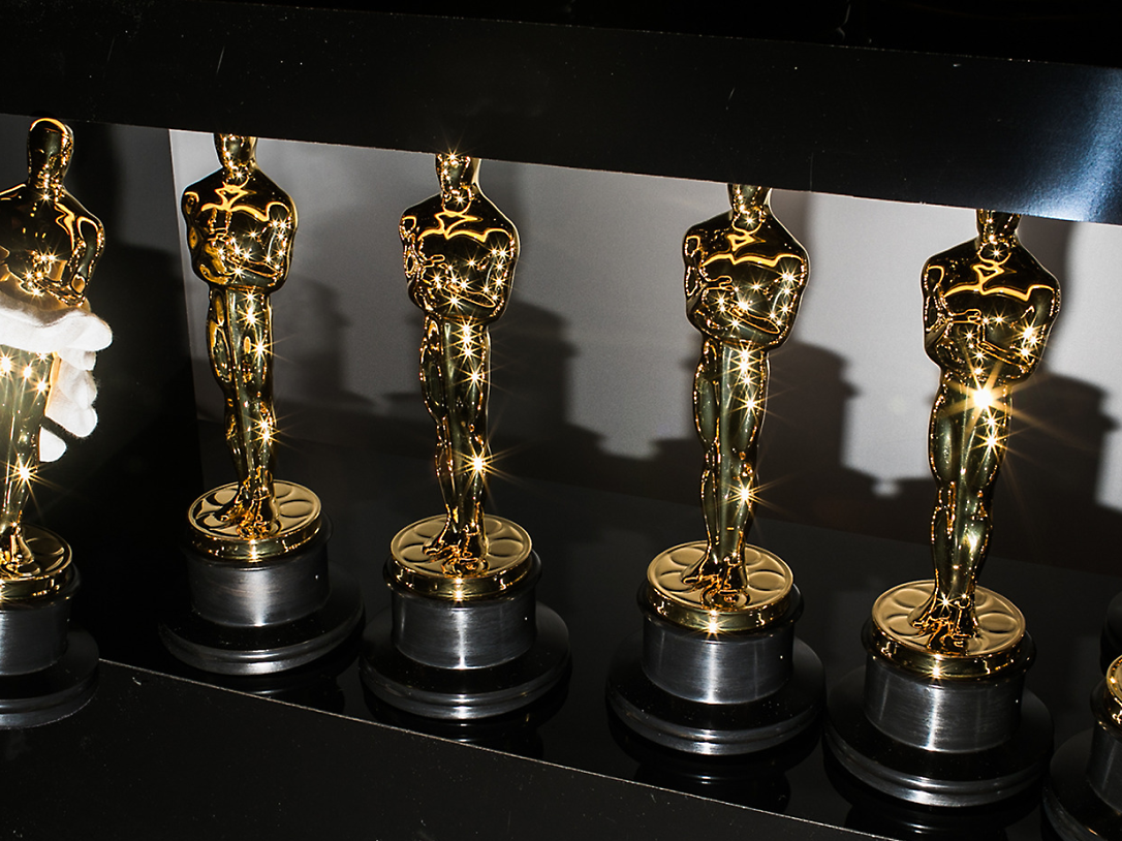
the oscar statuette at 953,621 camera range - 122 centimetres
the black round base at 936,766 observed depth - 122 centimetres
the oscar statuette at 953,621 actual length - 33 centimetres
